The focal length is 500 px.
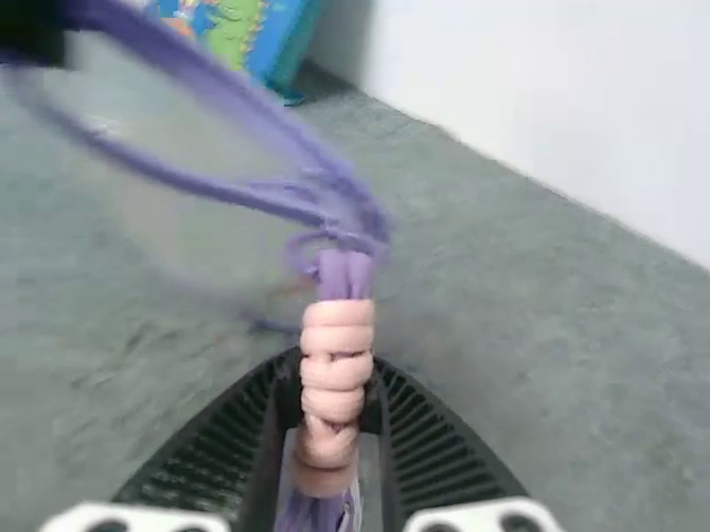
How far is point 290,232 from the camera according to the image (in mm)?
379

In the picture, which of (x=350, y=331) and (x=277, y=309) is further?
(x=277, y=309)

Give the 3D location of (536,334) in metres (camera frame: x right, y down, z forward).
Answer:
(0.115, 0.046, 0.340)

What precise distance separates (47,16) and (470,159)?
1.249 ft

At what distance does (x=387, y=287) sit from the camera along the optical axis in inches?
13.92

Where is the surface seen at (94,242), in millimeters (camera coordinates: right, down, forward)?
(-190, -17, 351)

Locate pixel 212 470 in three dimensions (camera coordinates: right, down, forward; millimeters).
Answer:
(-26, 35, 85)

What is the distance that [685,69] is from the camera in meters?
0.355

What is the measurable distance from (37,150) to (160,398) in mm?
266

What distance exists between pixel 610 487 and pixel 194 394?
0.235m

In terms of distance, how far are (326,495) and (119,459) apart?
0.189 meters

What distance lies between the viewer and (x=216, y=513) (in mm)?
76

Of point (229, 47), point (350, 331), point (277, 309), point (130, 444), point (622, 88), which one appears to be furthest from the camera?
point (229, 47)

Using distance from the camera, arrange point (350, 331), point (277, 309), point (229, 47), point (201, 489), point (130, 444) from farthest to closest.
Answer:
point (229, 47), point (277, 309), point (130, 444), point (350, 331), point (201, 489)

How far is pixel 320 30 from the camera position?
54.8 centimetres

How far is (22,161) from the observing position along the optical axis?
1.315 feet

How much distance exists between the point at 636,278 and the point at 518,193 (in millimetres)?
120

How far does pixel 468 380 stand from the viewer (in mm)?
309

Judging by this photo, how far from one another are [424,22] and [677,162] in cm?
25.0

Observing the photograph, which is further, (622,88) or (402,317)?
(622,88)

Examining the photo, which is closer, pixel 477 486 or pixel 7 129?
pixel 477 486

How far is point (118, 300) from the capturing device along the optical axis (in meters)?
0.320

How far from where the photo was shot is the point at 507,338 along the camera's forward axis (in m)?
0.335
